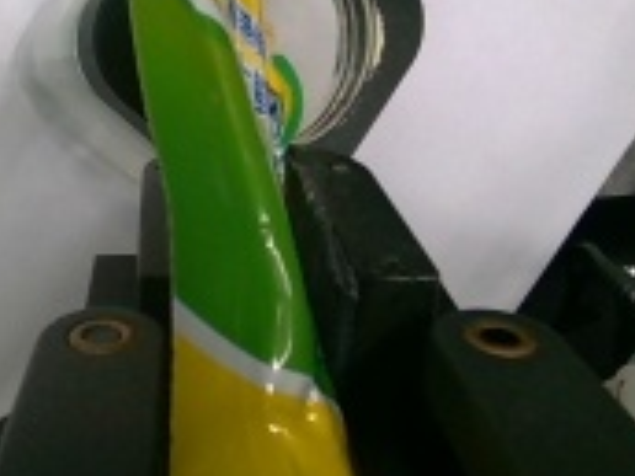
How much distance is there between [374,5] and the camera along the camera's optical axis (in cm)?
20.2

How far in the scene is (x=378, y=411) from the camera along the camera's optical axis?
0.284 feet

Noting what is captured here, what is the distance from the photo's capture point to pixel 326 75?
205 mm

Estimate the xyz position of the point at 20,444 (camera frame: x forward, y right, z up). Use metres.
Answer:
(0.060, -0.023, -0.016)

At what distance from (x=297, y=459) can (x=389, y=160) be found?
0.25 metres

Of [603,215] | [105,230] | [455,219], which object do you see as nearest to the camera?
[105,230]

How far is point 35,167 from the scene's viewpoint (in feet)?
0.79

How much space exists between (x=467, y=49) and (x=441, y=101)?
0.02 m

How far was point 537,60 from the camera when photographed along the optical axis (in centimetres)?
34.7

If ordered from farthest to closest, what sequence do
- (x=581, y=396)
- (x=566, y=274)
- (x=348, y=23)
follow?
(x=566, y=274) > (x=348, y=23) > (x=581, y=396)

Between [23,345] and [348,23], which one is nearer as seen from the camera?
[348,23]

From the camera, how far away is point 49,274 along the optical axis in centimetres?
24.7

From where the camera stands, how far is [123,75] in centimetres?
17.1

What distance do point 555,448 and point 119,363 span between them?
1.43 inches

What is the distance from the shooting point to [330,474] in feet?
0.25

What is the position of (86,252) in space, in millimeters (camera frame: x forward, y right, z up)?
(253, -75, -5)

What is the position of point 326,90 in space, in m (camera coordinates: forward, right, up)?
(0.205, 0.002, 0.037)

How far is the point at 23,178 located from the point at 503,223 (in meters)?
0.20

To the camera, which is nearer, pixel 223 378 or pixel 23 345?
pixel 223 378

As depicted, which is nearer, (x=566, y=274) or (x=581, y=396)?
(x=581, y=396)

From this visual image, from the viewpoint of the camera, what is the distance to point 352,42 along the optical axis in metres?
0.20

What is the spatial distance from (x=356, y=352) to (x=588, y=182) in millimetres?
312

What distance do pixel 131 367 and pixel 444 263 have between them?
27.4cm
